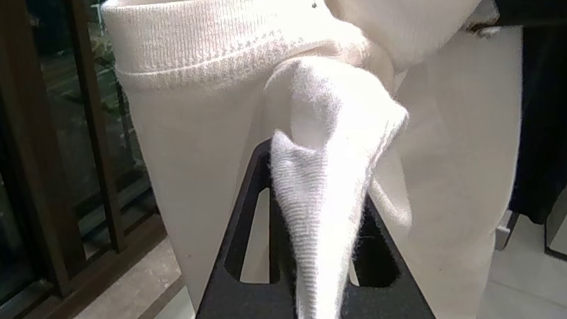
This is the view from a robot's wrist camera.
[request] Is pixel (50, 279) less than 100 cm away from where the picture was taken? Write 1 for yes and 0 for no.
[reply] 1
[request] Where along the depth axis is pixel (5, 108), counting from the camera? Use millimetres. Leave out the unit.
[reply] 540
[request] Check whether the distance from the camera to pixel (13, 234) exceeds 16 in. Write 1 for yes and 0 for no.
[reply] 1
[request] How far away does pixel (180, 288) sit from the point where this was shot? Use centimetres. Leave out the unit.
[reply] 85.7
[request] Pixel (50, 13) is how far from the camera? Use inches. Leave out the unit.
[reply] 24.6
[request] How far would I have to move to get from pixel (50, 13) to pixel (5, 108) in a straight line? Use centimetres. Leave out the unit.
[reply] 16.8
